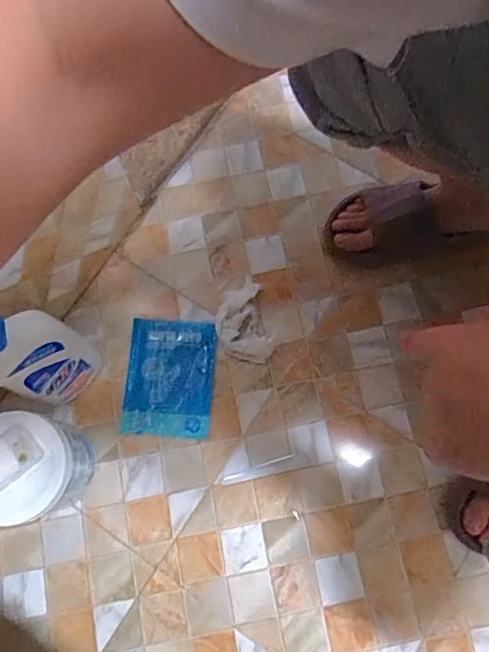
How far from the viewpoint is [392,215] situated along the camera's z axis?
26.09 inches

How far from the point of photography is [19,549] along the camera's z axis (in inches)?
24.25

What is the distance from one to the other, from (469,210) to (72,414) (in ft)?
1.89

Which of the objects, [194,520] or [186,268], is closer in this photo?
[194,520]

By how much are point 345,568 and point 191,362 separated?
0.32 metres

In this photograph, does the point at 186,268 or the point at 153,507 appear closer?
the point at 153,507

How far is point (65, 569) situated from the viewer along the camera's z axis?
60.8 centimetres

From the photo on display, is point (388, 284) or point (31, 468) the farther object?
point (388, 284)

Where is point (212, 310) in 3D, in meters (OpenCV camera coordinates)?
(-0.044, -0.021, 0.688)

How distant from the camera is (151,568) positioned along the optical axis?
1.989ft

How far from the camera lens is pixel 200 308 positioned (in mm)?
689

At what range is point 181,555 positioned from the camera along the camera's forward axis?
23.94 inches

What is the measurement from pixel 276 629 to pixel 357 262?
0.46 meters

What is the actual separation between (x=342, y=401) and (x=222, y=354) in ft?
0.55

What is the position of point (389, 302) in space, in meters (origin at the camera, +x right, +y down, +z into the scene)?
(0.196, -0.031, 0.679)

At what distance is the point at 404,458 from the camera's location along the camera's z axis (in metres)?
0.63

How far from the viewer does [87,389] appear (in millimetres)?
658

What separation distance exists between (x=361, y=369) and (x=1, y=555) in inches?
19.95

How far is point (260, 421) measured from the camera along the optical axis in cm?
64.5

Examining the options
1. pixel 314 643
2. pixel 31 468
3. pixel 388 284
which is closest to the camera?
pixel 31 468

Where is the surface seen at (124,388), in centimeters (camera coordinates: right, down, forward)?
(-15.8, 8.2, 66.4)

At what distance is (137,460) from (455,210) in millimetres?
519

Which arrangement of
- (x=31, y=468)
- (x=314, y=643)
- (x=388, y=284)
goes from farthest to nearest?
(x=388, y=284)
(x=314, y=643)
(x=31, y=468)
